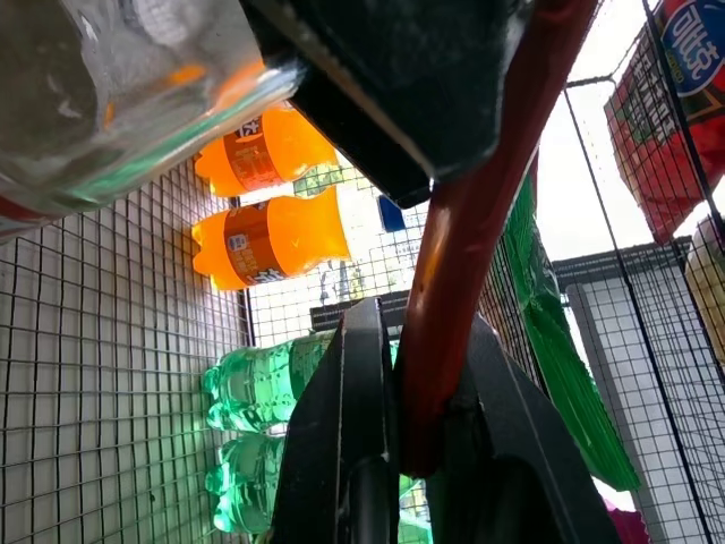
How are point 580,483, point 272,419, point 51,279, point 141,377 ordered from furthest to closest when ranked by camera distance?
point 272,419 > point 141,377 > point 51,279 > point 580,483

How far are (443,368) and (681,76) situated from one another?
0.31 meters

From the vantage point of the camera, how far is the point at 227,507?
289 millimetres

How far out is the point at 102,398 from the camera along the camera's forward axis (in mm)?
217

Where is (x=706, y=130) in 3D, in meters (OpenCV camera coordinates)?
(0.207, -0.083, 0.263)

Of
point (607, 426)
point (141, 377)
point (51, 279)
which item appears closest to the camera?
point (607, 426)

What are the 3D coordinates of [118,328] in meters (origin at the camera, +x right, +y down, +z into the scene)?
(-0.129, 0.031, 0.239)

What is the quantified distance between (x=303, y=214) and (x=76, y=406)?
0.600 ft

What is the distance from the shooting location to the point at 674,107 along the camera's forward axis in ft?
0.91

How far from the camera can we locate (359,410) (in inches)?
2.44

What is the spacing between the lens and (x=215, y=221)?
0.34 m

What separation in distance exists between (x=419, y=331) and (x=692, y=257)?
1.079 feet

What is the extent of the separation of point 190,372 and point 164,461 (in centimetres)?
6.6

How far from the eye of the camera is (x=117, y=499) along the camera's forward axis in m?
0.21

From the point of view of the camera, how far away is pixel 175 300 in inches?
12.02

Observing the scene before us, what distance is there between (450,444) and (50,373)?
0.631 feet

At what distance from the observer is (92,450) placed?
20.4 cm

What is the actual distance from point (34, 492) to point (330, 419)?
176 millimetres

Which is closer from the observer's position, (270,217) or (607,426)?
(607,426)

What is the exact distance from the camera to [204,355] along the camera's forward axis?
331 mm

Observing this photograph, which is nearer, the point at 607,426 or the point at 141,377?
the point at 607,426

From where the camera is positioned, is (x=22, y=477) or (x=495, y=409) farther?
(x=22, y=477)

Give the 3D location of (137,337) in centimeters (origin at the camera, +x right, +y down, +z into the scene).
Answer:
(-12.6, 3.8, 25.5)
